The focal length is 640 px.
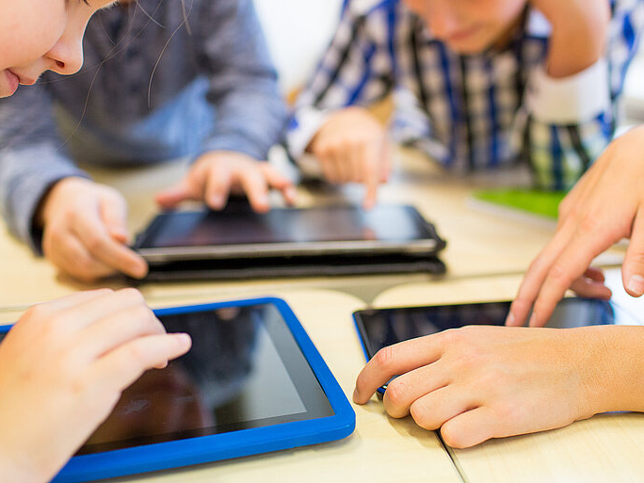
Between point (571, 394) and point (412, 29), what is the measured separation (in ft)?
2.61

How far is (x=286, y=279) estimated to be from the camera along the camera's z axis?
2.05 feet

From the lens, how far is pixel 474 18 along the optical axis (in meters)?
0.79

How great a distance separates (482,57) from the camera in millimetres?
1013

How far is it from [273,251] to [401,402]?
0.28 m

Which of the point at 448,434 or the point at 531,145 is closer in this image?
the point at 448,434

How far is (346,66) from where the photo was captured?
1.09 metres

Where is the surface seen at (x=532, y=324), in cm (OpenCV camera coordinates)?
(16, 6, 47)

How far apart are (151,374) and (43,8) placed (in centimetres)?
22

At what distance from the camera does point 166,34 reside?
2.68ft

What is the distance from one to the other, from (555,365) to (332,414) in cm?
14

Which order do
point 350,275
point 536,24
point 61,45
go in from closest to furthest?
1. point 61,45
2. point 350,275
3. point 536,24

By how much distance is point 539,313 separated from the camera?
47 centimetres

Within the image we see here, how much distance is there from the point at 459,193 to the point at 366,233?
0.28 meters

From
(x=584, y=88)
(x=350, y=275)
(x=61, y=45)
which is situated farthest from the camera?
(x=584, y=88)

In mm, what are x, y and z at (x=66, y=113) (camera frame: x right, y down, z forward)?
(-371, -186, 950)

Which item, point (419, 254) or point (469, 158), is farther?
point (469, 158)

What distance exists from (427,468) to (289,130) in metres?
0.74

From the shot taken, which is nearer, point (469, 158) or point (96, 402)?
point (96, 402)

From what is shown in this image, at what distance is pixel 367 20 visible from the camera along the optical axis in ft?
3.48

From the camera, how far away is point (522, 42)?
97 cm

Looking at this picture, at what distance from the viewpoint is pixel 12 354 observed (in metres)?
0.33

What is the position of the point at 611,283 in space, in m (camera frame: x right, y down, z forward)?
(0.27, 0.04, 0.58)
